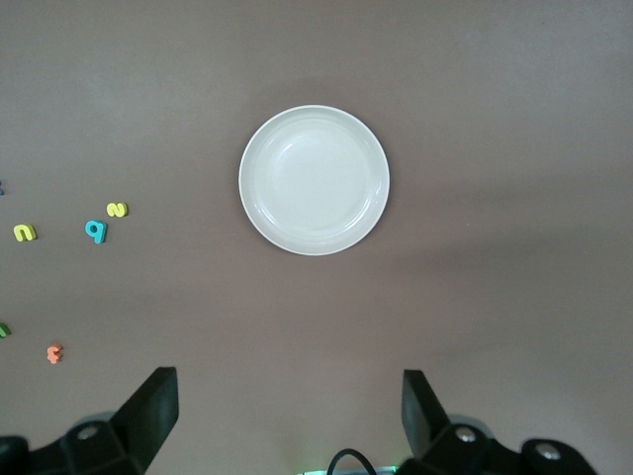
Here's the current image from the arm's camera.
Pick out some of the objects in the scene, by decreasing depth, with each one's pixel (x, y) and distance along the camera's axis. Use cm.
1. orange plastic piece: [54, 354], 60.4 cm
2. blue letter: [96, 230], 55.0 cm
3. yellow letter: [23, 232], 54.5 cm
4. yellow letter: [119, 209], 53.8 cm
5. white plate: [314, 179], 52.4 cm

